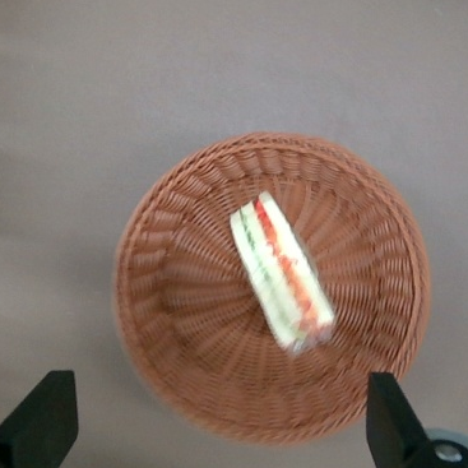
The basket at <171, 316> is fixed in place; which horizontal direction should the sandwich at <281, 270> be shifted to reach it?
Left.

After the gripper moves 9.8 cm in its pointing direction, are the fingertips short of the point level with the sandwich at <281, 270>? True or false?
True.

